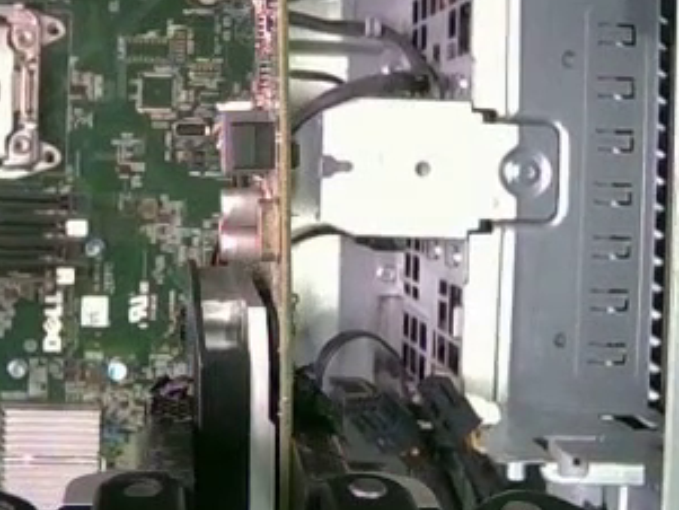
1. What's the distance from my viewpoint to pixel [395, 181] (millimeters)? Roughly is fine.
~319 millimetres
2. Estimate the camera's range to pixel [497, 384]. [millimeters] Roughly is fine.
~335 millimetres
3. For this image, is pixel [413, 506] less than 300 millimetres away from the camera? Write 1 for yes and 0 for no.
1
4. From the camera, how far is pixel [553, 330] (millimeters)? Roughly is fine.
~335 millimetres
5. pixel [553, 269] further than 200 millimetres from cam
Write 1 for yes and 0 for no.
1
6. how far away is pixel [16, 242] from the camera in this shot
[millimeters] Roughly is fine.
~370 millimetres
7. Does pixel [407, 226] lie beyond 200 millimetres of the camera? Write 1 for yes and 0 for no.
1
